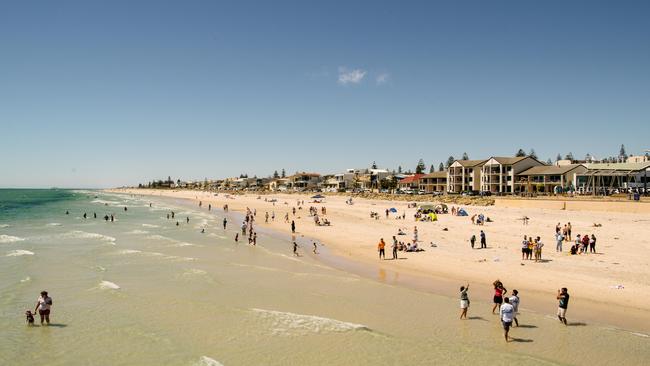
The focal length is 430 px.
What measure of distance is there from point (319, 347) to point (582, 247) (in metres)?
18.1

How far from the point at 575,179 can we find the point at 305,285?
62.6 m

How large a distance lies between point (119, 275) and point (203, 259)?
5.37 meters

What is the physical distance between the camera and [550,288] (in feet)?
55.4

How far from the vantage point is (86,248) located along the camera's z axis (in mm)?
30641

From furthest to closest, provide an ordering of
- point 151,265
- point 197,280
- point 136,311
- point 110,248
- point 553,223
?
point 553,223 → point 110,248 → point 151,265 → point 197,280 → point 136,311

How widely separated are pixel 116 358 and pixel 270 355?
415cm

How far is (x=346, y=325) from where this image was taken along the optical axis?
1336 centimetres

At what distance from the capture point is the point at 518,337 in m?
12.0

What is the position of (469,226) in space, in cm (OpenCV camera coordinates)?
(1268, 382, 3756)

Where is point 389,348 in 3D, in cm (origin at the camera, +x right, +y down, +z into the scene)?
(175, 449, 1162)

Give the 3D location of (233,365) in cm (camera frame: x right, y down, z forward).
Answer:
(-233, 465, 1090)

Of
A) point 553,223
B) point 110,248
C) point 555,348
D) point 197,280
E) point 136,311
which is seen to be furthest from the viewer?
point 553,223

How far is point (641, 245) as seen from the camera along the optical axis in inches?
993

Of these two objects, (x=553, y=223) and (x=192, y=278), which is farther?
(x=553, y=223)

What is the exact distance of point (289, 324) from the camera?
13711 millimetres

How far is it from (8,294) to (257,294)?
1049cm

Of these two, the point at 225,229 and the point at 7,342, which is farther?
the point at 225,229

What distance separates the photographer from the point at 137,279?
20562 mm

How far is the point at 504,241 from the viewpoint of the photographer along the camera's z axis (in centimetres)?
2889

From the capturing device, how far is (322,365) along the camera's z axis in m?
10.7

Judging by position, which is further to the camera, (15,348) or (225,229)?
(225,229)

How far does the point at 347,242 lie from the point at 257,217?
27.1 meters
